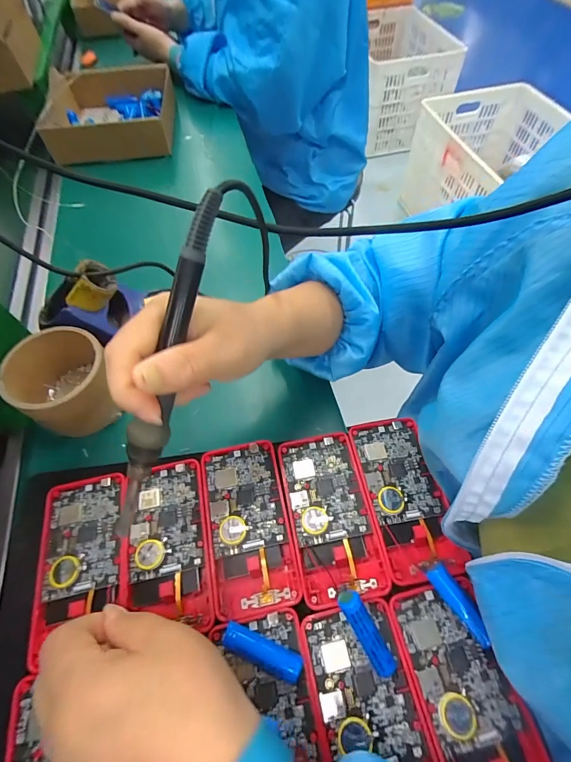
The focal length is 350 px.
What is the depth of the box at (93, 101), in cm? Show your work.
Edge pixels: (39, 116), (175, 116)
Actual size ≈ 23.5 cm
Apparent size = 175 − 39 = 136 px
Depth = focal length × actual size ÷ apparent size = 350 × 23.5 ÷ 136 = 60.5 cm
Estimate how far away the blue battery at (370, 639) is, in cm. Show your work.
Edge pixels: (343, 590), (391, 677)
Actual size ≈ 6.2 cm
Apparent size = √((391 − 343)² + (677 − 590)²) = 99 px
Depth = focal length × actual size ÷ apparent size = 350 × 6.2 ÷ 99 = 21.9 cm
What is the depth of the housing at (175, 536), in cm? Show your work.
Edge pixels: (189, 459), (204, 633)
Actual size ≈ 13.5 cm
Apparent size = √((204 − 189)² + (633 − 459)²) = 175 px
Depth = focal length × actual size ÷ apparent size = 350 × 13.5 ÷ 175 = 27.0 cm
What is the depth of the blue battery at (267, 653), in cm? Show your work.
Edge pixels: (222, 633), (301, 672)
Actual size ≈ 5.7 cm
Apparent size = √((301 − 222)² + (672 − 633)²) = 88 px
Depth = focal length × actual size ÷ apparent size = 350 × 5.7 ÷ 88 = 22.7 cm
